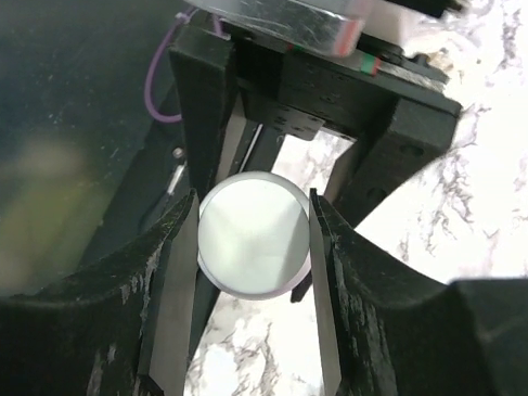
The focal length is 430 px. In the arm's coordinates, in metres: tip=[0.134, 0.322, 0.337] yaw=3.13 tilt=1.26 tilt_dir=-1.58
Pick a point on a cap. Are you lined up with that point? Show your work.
Cap: pixel (254, 235)
Spot straight below the gripper: (255, 207)
Offset right in the image ≈ -0.001 m
Offset up in the image ≈ -0.011 m
Image right, in the arm's axes = (cos(yaw), sin(yaw)) = (cos(3.13), sin(3.13)) = (-1.000, 0.012)
Image up, in the arm's axes = (-sin(yaw), cos(yaw)) = (-0.012, -1.000)
Move = offset right × image right + offset up × image up = -0.001 × (-1.000, 0.012) + (-0.011) × (-0.012, -1.000) = (0.001, 0.011) m
Goal = tip + move = (0.134, 0.322) + (0.001, 0.011) = (0.135, 0.333) m
Length of the move = √(0.001² + 0.011²) = 0.011 m
Lined up (within 0.02 m)? 0.011 < 0.02, so yes
